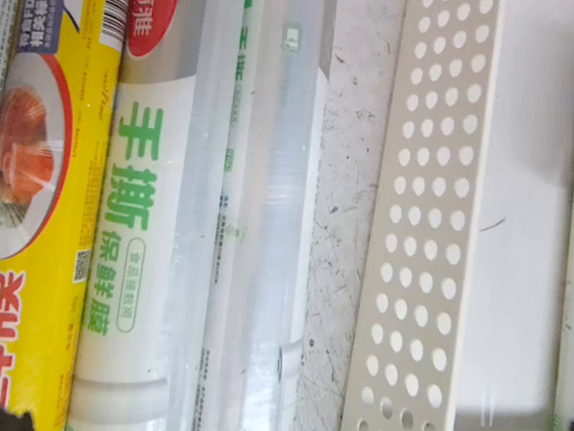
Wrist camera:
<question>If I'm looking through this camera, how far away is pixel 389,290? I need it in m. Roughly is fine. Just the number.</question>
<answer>0.30</answer>
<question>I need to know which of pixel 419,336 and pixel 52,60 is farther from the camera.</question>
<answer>pixel 419,336</answer>
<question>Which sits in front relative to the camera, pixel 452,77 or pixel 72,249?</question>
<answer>pixel 72,249</answer>
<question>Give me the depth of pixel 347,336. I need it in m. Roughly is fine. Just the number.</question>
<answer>0.33</answer>
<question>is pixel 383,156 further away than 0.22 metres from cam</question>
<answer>yes</answer>
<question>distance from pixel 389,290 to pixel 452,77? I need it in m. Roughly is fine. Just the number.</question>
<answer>0.11</answer>
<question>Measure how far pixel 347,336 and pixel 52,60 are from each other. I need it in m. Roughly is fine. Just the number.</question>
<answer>0.20</answer>
